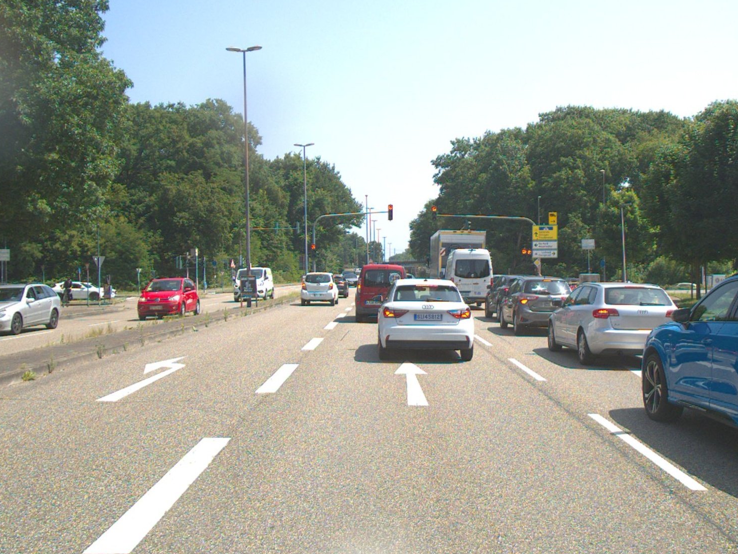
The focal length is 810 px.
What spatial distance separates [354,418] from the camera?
865cm

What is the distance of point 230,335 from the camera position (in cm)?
1938

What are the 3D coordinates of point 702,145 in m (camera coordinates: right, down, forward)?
(14.58, -5.45, 34.92)

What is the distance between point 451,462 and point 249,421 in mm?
2632

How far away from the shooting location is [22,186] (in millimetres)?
34661

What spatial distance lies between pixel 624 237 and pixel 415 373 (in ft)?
177

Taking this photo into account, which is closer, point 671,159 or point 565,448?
point 565,448

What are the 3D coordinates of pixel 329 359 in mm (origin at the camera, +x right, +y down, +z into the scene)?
(-709, 1397, 14452)

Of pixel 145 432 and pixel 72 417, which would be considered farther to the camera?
pixel 72 417

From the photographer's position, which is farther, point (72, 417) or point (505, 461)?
point (72, 417)

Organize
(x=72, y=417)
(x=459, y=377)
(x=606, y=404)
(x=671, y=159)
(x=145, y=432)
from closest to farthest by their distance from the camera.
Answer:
(x=145, y=432)
(x=72, y=417)
(x=606, y=404)
(x=459, y=377)
(x=671, y=159)

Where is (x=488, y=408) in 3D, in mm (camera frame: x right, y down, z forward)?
(1373, 1439, 9265)

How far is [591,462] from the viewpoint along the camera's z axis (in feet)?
21.5

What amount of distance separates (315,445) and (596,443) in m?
2.55

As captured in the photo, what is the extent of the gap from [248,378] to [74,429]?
3.98 m

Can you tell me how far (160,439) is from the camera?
24.7ft

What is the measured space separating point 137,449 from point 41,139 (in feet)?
94.6

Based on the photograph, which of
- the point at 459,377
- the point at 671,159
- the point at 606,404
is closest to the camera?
the point at 606,404

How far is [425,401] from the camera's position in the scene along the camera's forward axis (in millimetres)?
9699

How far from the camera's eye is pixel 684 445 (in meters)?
7.21

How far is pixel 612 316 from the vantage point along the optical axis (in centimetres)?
1356

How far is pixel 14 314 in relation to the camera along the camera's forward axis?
23904 millimetres

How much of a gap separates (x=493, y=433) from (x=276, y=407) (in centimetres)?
266
